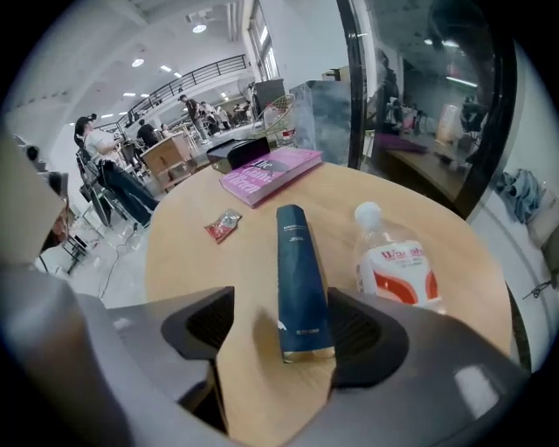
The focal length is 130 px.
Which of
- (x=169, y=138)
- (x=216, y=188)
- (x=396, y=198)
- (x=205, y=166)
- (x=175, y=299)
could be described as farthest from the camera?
(x=205, y=166)

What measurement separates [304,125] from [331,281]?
142.8cm

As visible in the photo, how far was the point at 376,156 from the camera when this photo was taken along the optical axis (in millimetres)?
365

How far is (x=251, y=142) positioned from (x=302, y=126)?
113.5 cm

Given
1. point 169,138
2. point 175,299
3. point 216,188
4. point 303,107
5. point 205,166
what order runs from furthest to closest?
point 205,166, point 169,138, point 303,107, point 216,188, point 175,299

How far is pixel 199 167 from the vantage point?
166.9cm

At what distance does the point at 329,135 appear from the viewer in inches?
40.56

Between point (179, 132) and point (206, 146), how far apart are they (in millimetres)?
1307

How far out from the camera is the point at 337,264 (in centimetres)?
14.8

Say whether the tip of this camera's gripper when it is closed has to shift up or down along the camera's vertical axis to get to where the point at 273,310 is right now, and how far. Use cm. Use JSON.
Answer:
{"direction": "down", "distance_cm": 3.8}

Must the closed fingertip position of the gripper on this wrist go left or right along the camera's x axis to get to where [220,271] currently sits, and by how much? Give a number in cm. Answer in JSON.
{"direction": "left", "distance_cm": 7.6}

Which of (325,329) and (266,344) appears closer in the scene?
(325,329)

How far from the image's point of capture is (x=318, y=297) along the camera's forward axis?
95 millimetres

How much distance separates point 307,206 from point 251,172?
17.0 cm

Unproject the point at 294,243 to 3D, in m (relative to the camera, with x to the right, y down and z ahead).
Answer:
(0.016, 0.019, 0.137)

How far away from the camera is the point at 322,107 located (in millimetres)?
850

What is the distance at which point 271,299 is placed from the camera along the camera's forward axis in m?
0.135

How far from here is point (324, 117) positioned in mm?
909

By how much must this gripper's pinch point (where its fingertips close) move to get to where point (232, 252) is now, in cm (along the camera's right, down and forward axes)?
(-6.3, -1.2, 8.3)

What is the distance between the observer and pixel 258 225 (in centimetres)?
21.9

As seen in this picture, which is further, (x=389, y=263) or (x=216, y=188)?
(x=216, y=188)

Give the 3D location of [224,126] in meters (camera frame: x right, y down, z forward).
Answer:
(-1.980, -3.614, 3.953)

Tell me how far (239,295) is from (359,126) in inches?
19.65

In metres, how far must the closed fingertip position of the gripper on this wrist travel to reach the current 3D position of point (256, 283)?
0.053

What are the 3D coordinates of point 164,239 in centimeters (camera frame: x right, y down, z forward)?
(-26.5, 3.3, 24.9)

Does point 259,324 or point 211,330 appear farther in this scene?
point 259,324

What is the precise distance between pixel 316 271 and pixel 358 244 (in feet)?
0.254
